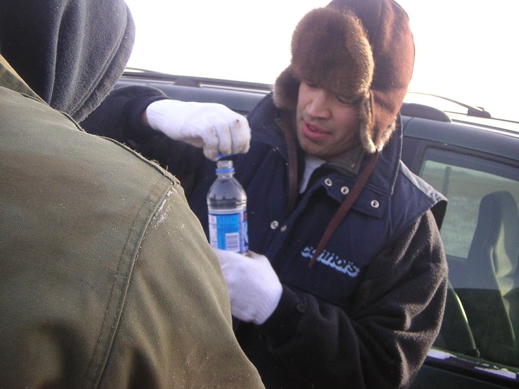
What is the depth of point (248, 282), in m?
1.530
